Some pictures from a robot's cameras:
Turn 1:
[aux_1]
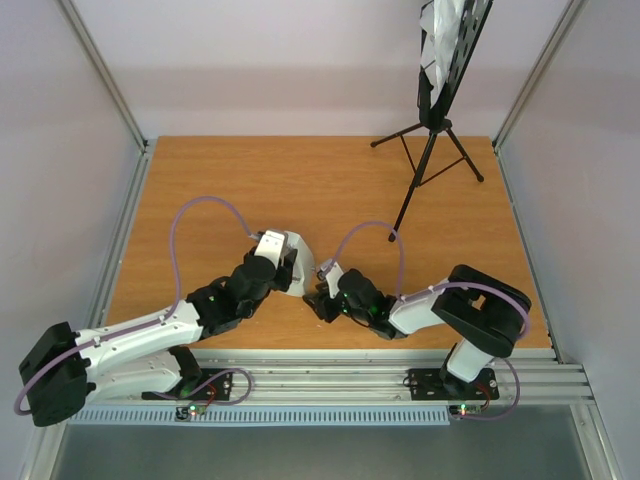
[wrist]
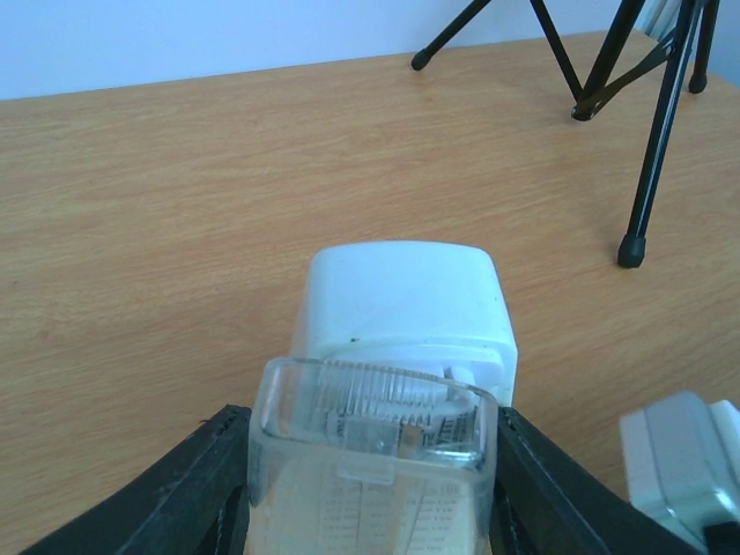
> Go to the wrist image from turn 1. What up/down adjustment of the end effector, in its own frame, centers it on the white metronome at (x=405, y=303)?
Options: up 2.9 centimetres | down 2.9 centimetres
up 2.9 centimetres
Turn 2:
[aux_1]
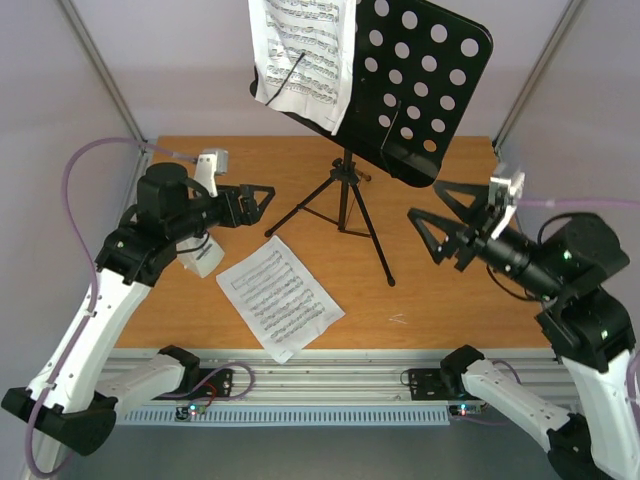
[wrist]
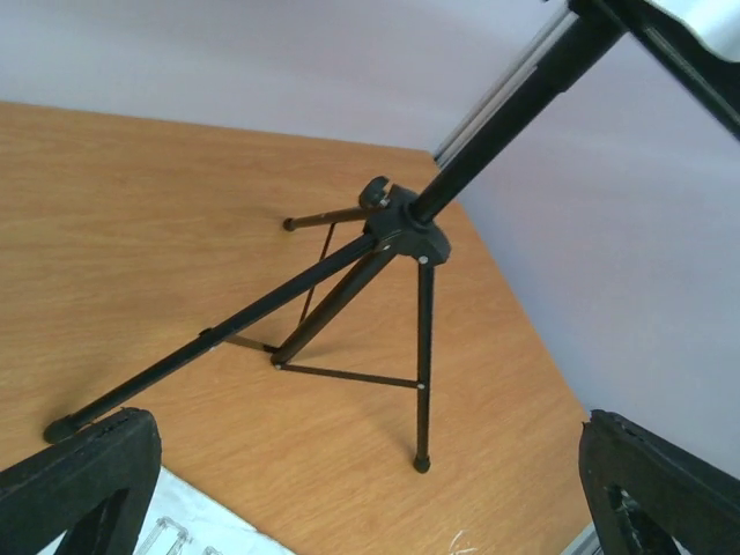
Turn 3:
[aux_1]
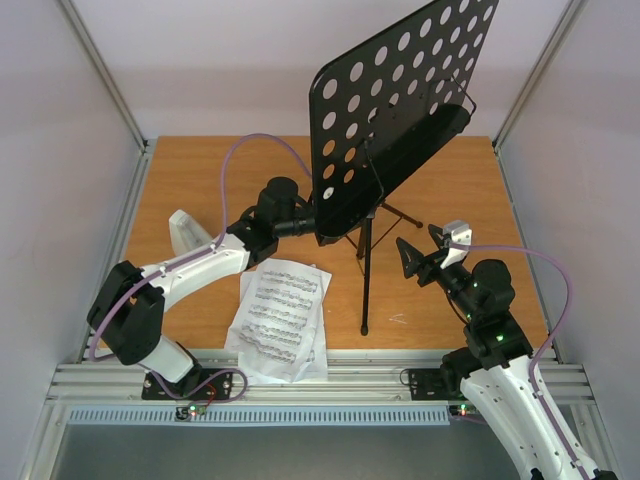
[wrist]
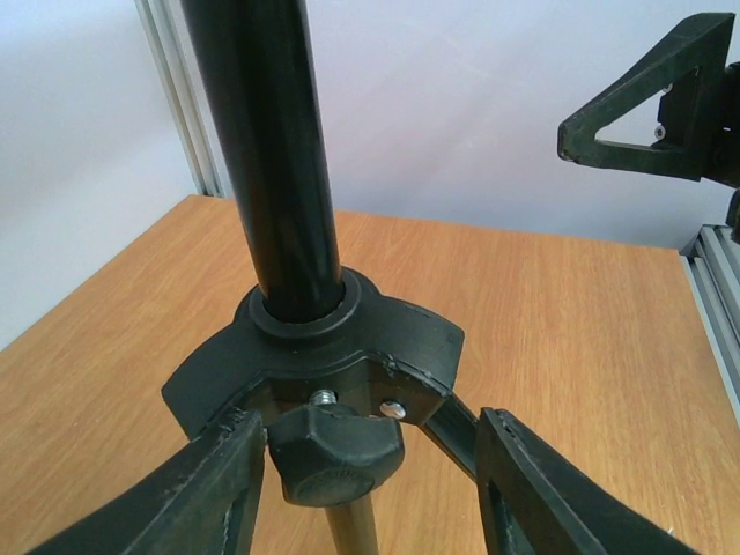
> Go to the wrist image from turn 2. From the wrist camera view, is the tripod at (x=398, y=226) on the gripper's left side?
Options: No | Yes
No
